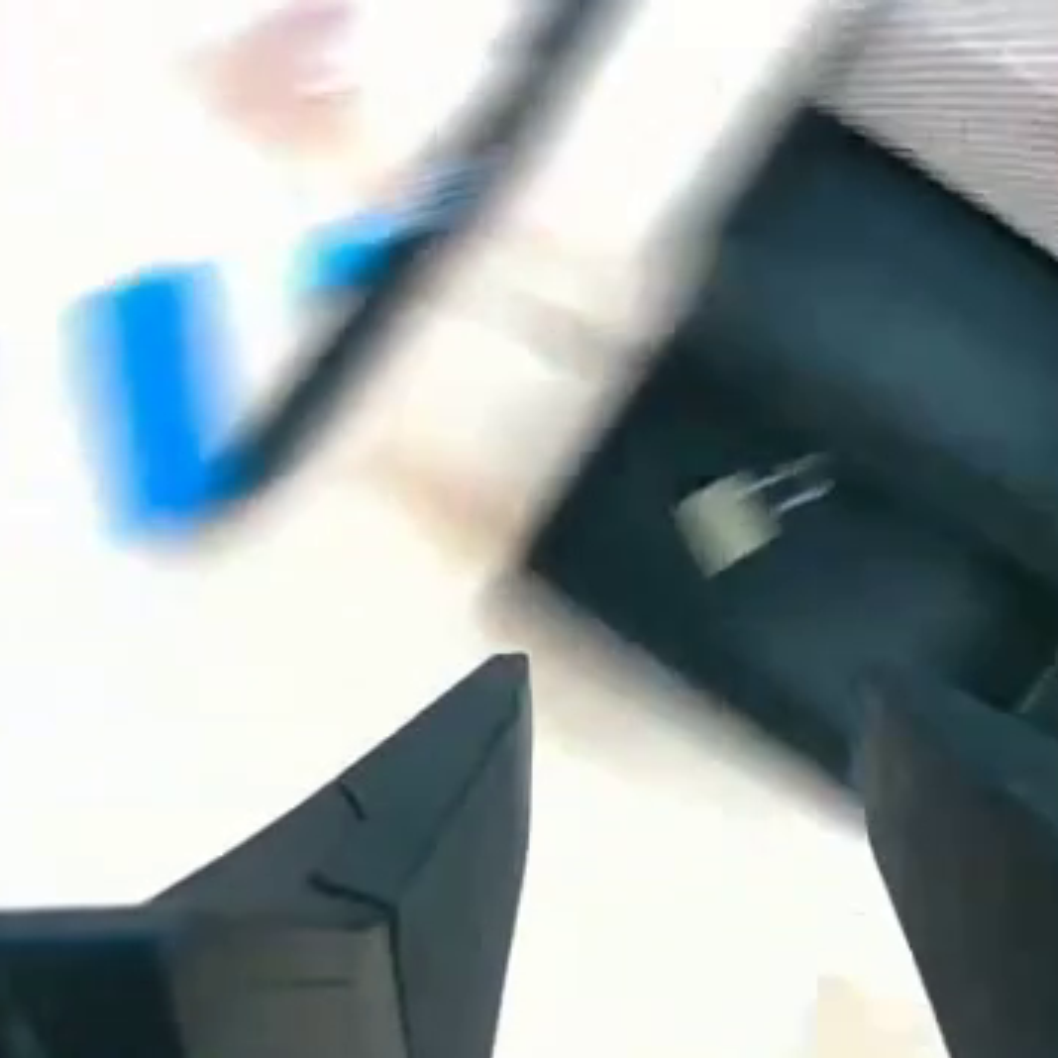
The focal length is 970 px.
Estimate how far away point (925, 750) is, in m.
0.087
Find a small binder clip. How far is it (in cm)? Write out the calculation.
Position in the image: (729, 515)
Edge pixels: (688, 543), (825, 464)
Size in pixels = sqrt((825 - 688)^2 + (543 - 464)^2) = 158 px
Actual size ≈ 3.1 cm
Depth = focal length * actual size / size in pixels = 970 * 3.1 / 158 = 19.0 cm
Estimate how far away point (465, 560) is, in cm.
19.9
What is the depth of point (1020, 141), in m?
0.190
